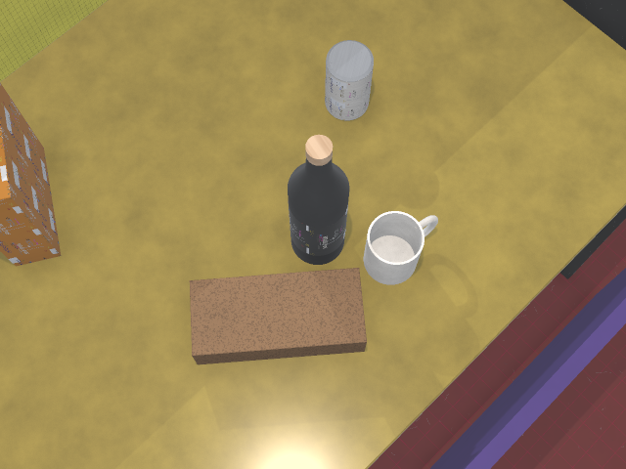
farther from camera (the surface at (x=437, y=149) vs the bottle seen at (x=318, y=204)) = surface at (x=437, y=149)
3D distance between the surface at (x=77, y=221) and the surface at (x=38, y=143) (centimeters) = 13
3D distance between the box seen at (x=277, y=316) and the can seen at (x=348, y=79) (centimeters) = 34
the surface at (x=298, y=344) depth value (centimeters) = 112
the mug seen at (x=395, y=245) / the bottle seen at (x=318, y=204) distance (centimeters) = 23
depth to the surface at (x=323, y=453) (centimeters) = 113
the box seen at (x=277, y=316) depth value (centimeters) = 113
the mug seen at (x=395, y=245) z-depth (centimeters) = 122
